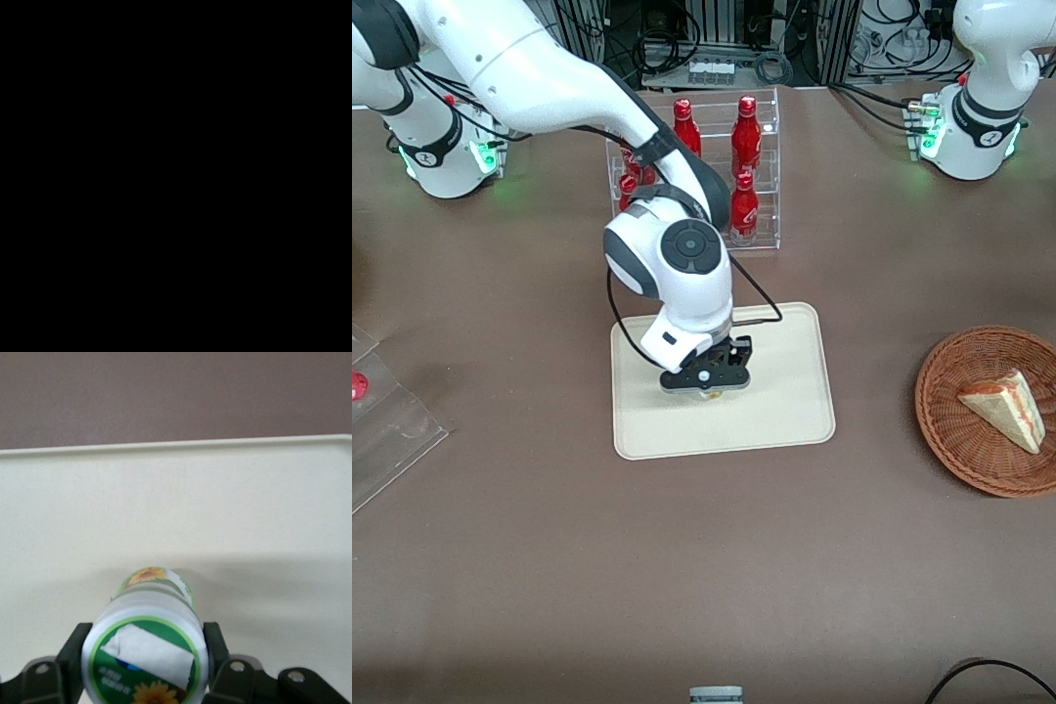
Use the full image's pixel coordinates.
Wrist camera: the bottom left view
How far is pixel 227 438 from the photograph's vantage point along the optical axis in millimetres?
247

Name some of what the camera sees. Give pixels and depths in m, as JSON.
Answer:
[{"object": "tray", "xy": [10, 534], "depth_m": 0.254}]

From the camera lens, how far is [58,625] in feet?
0.85

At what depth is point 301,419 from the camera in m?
0.24

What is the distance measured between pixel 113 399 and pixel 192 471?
0.275ft

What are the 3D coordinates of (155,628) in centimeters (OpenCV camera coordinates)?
(-0.8, 4.1, 12.9)

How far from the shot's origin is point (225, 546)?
25.2 centimetres

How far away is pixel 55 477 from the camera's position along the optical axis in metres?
0.25

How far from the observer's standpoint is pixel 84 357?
245 millimetres

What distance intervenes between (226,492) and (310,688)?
0.17m

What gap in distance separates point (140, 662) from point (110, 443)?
17.5cm

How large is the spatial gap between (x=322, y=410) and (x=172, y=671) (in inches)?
8.70

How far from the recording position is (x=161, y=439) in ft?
0.81

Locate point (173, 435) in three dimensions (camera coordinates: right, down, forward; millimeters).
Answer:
(-2, -73, 248)

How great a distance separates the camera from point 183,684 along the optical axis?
0.423 feet
